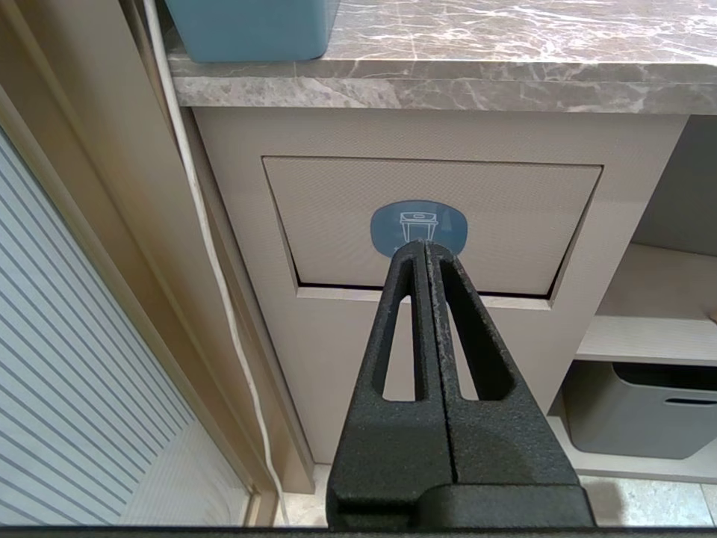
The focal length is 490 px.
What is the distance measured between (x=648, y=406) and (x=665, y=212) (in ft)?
1.025

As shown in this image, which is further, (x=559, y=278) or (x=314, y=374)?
(x=314, y=374)

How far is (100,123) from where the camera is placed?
36.8 centimetres

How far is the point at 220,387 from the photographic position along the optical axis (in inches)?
26.53

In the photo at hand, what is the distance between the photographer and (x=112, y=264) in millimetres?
428

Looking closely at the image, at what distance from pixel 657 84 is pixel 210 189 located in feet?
1.210

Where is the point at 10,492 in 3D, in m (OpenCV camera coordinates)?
(-0.254, 0.164, 0.363)

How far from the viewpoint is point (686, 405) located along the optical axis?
2.403 ft

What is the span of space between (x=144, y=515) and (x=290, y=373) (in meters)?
0.270

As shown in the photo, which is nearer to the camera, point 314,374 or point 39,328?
point 39,328

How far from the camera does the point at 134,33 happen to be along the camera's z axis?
322 mm

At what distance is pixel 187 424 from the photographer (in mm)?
623

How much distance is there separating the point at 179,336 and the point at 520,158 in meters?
0.406

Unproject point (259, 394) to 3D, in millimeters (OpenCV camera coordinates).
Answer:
(-139, 178, 694)

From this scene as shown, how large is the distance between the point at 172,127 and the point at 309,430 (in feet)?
2.164

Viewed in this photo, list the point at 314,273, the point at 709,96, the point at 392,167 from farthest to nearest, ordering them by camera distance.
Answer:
the point at 314,273
the point at 392,167
the point at 709,96

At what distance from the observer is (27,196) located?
14.11 inches

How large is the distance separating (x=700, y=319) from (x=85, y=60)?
768 millimetres

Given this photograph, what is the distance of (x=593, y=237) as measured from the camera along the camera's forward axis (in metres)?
0.465

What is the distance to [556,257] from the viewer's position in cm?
50.4

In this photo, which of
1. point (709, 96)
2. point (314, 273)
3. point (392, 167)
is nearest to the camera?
point (709, 96)

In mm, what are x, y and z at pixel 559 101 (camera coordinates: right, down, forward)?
(140, -117, 331)

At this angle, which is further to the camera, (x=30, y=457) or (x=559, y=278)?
(x=559, y=278)
